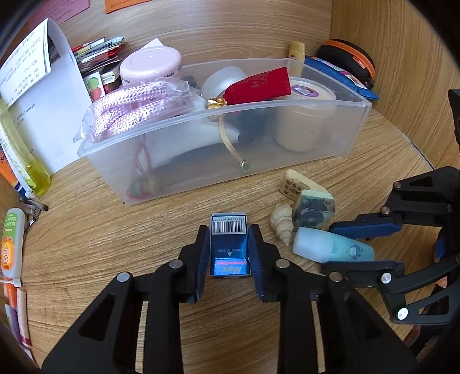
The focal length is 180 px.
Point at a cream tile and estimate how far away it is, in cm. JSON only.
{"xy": [296, 184], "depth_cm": 13.4}
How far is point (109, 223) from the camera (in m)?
0.136
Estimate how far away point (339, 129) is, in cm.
14.3
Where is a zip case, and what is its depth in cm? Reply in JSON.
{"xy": [350, 57], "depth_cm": 23.7}
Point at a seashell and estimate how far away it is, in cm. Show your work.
Position in the image: (283, 228)
Opposite edges: (270, 227), (293, 225)
Size in the image = sqrt((293 - 270)^2 + (227 - 225)^2) = 23 px
Physical size: about 1.6 cm
Depth = focal length * physical size / size in the image = 180 * 1.6 / 23 = 12.5 cm
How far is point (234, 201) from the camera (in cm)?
15.0
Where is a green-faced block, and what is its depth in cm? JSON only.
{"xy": [313, 208], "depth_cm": 10.8}
